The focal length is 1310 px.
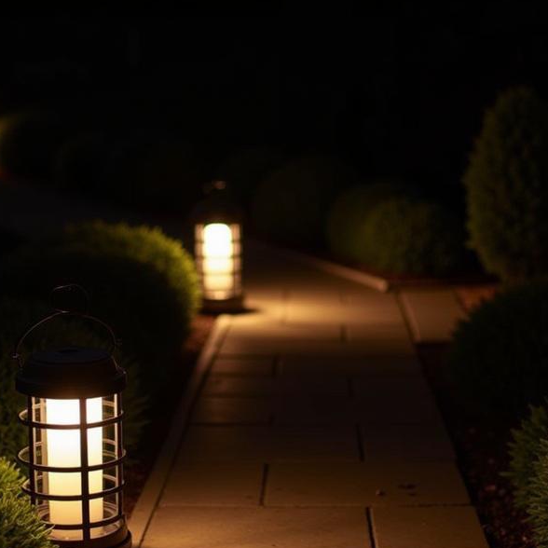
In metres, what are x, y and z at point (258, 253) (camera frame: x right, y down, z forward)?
(-0.15, -0.20, 12.77)

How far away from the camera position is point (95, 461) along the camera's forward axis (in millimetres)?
4497

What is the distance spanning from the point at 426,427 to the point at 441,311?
3.20 meters

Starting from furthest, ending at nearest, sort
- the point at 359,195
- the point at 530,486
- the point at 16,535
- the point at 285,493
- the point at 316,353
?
the point at 359,195
the point at 316,353
the point at 285,493
the point at 530,486
the point at 16,535

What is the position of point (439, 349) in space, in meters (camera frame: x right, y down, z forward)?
(1.07, 0.48, 8.54)

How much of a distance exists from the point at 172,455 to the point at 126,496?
1.85ft

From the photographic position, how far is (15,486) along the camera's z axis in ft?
13.9

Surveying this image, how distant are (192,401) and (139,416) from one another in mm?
682

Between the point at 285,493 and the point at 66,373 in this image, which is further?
the point at 285,493

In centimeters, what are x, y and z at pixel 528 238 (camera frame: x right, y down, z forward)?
(196, -28, 1008)

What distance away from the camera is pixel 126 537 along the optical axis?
181 inches

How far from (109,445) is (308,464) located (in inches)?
42.9

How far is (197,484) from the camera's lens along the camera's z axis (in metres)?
5.64

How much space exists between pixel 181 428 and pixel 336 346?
2.21 meters

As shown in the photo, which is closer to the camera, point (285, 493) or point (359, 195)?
point (285, 493)

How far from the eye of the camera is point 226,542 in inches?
192

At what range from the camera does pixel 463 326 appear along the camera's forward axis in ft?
23.0

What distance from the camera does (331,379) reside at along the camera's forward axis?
763 cm

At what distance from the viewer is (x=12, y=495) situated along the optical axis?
4080 millimetres

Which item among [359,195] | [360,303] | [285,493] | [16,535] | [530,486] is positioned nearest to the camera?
[16,535]

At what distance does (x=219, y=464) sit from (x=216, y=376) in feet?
5.82

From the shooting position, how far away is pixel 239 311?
32.1ft
